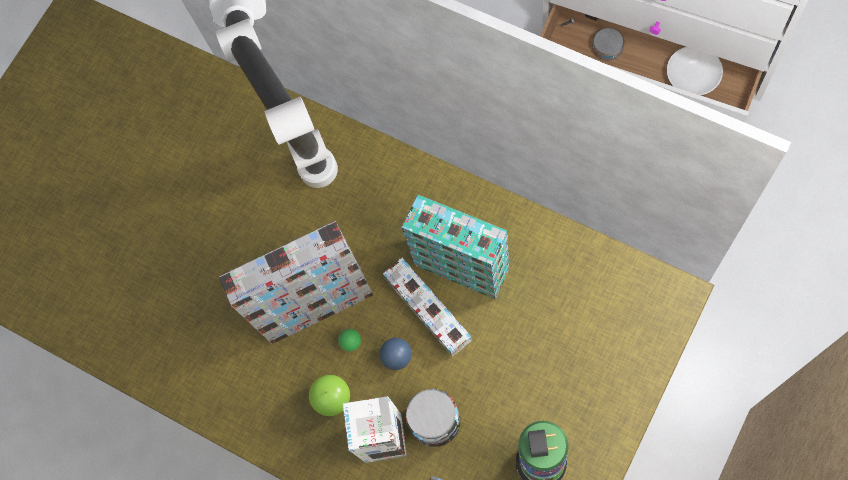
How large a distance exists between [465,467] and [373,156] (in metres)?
0.600

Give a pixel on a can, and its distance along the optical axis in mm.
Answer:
(553, 457), 1605 mm

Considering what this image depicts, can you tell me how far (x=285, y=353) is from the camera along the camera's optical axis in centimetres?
195.3

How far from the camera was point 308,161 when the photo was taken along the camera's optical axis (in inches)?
76.24

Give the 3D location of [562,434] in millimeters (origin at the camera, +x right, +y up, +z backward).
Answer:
(205, -287, -1614)

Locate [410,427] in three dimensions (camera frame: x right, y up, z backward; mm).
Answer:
(-22, -311, -1814)

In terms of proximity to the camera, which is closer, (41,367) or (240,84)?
(240,84)

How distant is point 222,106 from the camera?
211.2cm

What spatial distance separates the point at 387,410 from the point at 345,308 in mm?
301

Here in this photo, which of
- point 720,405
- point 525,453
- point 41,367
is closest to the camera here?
point 525,453

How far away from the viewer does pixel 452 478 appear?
1.860m

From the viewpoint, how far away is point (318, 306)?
1886 mm

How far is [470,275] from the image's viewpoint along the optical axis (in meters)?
1.862

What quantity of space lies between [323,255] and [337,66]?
97.8 centimetres

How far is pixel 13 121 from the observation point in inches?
84.41

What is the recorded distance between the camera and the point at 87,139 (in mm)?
2117

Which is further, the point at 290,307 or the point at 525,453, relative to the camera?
the point at 290,307

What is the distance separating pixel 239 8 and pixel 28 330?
712 mm
